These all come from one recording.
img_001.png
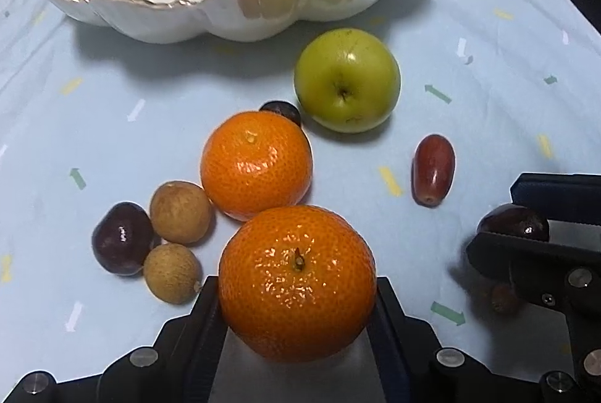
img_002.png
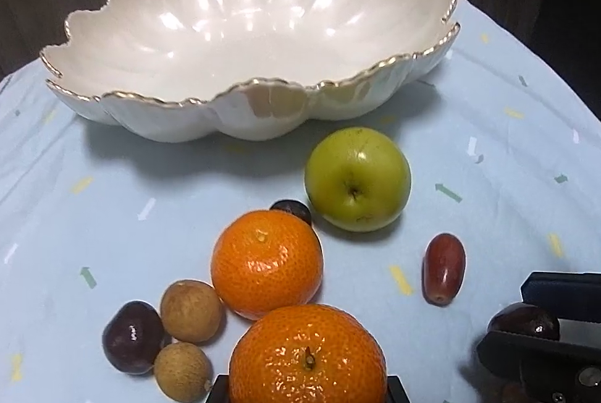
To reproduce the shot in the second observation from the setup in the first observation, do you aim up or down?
Up.
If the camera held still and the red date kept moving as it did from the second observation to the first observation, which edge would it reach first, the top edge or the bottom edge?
The top edge.
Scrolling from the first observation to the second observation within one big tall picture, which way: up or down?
Up.
